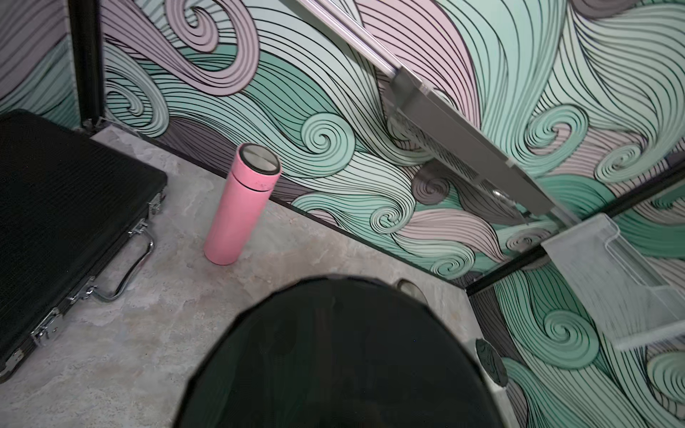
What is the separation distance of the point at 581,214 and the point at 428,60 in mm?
642

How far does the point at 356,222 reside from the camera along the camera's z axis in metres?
0.735

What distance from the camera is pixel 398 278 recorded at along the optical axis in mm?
720

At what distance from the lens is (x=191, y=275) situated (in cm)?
40.8

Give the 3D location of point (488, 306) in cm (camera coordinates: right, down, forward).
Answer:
(54.0, 29.6, 85.9)

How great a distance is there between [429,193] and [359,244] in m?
0.239

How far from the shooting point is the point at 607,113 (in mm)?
512

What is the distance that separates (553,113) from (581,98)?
0.158 ft

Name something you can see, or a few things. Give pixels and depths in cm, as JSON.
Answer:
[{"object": "black case", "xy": [67, 207], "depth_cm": 31.3}]

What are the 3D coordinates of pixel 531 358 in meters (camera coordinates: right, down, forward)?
(0.574, 0.389, 0.710)

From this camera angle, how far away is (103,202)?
13.41 inches

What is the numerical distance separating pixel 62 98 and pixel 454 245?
3.315 ft

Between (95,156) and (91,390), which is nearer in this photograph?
(91,390)

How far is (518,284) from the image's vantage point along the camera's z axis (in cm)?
80.1

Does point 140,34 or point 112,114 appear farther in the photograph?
point 112,114

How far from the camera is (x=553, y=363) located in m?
0.663

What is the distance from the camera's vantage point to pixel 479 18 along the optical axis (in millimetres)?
416

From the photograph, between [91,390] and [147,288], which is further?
[147,288]
